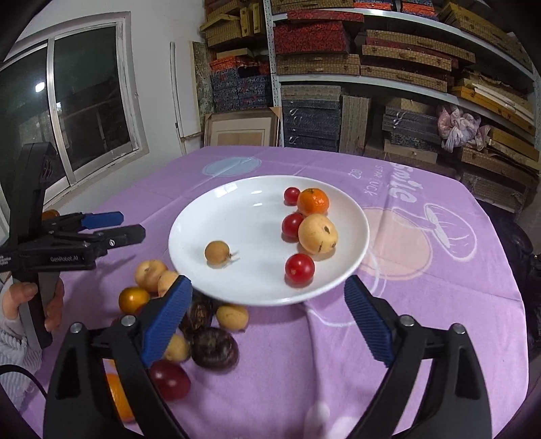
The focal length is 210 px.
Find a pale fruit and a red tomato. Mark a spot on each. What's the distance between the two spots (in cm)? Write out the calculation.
Pale fruit: pixel (318, 235), depth ~ 22.2 cm
Red tomato: pixel (299, 265), depth ~ 20.1 cm
Offset across the image ~ 3.7 cm
Depth offset = 22.2 - 20.1 = 2.1 cm
Straight-line distance = sqrt(offset across the image**2 + depth offset**2) = sqrt(3.7**2 + 2.1**2) = 4.3 cm
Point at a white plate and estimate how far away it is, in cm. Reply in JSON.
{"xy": [243, 214], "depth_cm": 33.0}
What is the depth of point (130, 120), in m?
1.10
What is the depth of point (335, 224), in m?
0.28
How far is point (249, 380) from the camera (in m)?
0.14
